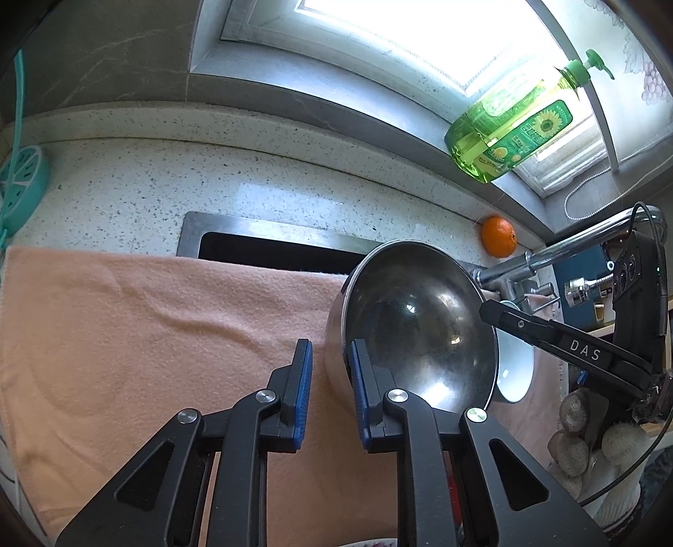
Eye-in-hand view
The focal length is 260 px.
Which is further into the scene, the point at column 510, row 240 or the peach terry towel located at column 147, row 328? -> the point at column 510, row 240
What's the distance from my viewpoint to the point at column 146, row 203? No need to be exact. -> about 0.20 meters
Depth estimate for the point at column 192, row 307, please. No need to be exact. -> about 0.16 meters
Assess if the point at column 166, row 370 is at a larger distance from the camera than the point at column 458, row 426. -> yes
Depth reading at the point at column 418, row 294? No need to be exact. -> about 0.20 meters
What distance is the point at column 189, row 90 from the camera at? No need to be exact. -> about 0.18 meters
